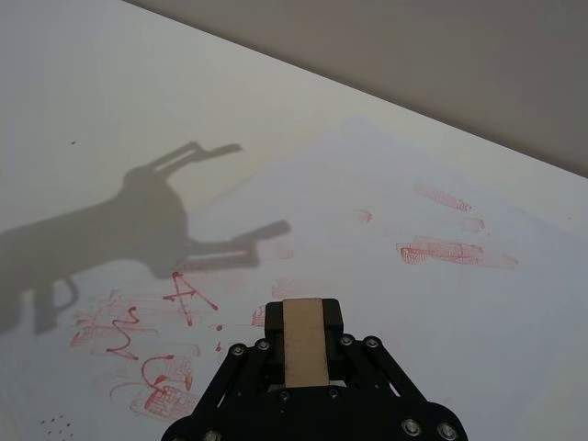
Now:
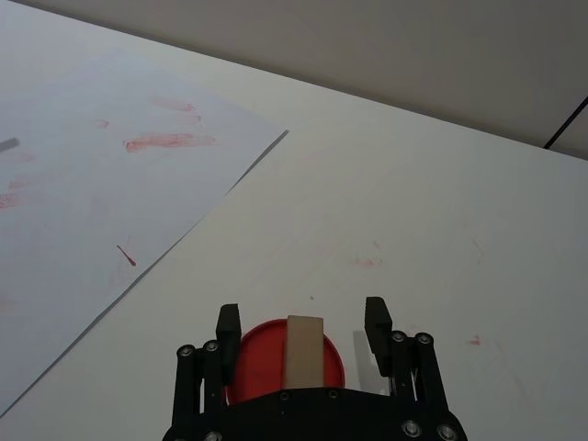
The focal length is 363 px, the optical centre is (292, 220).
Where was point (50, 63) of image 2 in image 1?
[294, 127]
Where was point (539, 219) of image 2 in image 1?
out of view
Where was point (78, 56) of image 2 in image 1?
[323, 122]
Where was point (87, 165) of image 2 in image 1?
[356, 273]
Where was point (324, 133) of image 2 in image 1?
out of view
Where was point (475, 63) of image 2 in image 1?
out of view
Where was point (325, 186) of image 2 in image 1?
out of view
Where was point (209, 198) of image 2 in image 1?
[531, 359]
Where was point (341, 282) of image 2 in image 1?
out of view
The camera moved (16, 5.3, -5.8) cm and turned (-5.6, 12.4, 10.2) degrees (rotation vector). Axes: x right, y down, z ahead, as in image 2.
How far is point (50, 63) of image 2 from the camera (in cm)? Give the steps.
In image 1: (294, 127)
Lens distortion: small
Corrected for the turn = (294, 127) rotated by (5.6, -12.4, -10.2) degrees = (192, 93)
Parallax in x = 192 − 50 = 142 px
Pixels from centre = 192 − 292 = -100 px
Depth = (focal length × move right − pixels from centre × move ahead) / parallax = (363 × 16 − (-100) × (-5.8)) / 142 = (5808 − 580) / 142 = 5228 / 142 = 36.8 cm
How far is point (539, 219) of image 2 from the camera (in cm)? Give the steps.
In image 1: out of view, so can't triangulate
Depth ≈ 29.6 cm
